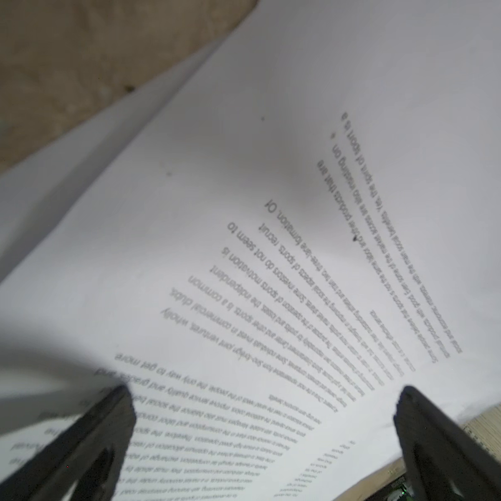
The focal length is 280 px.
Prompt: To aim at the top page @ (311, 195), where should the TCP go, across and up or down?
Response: right: 0.013 meters, up: 0.065 meters

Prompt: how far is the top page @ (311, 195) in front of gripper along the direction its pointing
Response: 0.009 meters

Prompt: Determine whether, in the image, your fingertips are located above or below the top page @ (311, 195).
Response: below

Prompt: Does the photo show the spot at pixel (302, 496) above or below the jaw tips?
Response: below

